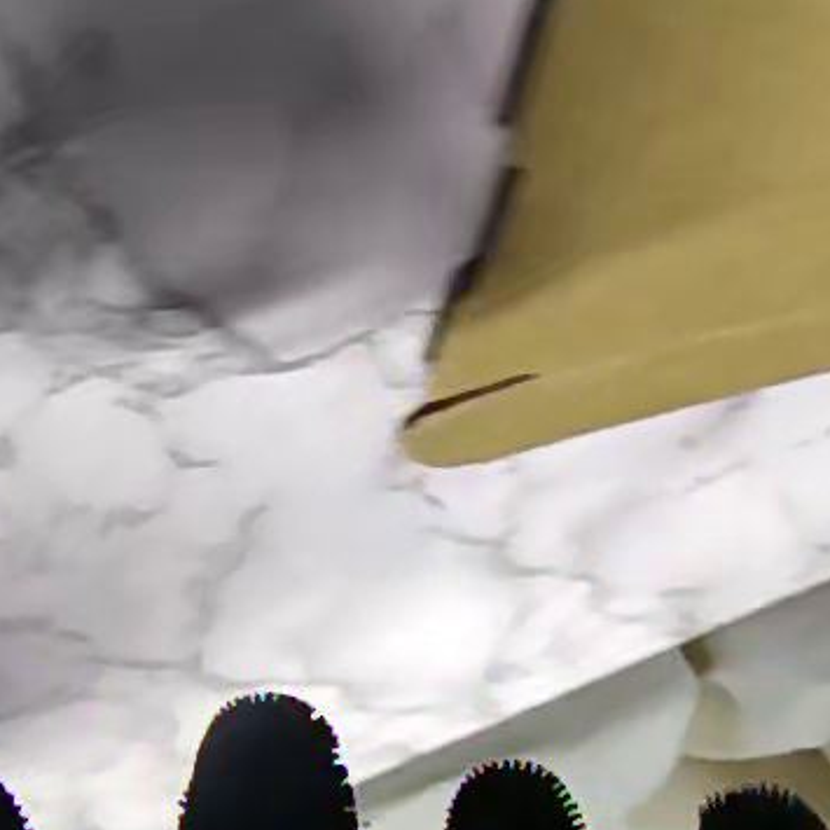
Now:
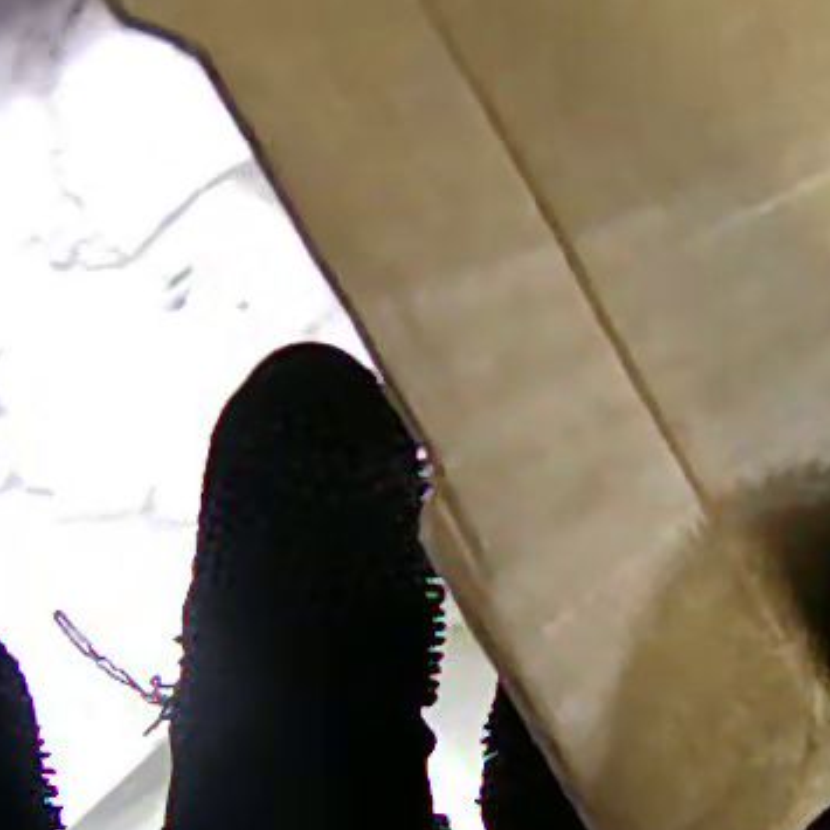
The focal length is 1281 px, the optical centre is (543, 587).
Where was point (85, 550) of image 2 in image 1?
[437, 562]
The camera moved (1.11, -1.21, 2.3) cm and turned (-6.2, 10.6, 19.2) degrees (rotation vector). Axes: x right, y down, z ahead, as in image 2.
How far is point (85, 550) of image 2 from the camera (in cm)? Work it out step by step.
In image 1: (437, 562)
Lens distortion: small
Corrected for the turn = (437, 562) rotated by (6.2, -10.6, -19.2) degrees = (169, 500)
Shift in x = 169 - 85 = 84 px
Pixels from centre = 169 - 543 = -374 px
Depth = (focal length · move right - pixels from centre · move ahead) / shift = (1281 · 1.11 - (-374) · 2.3) / 84 = (1421.91 - (-860.2)) / 84 = 2282.11 / 84 = 27.2 cm
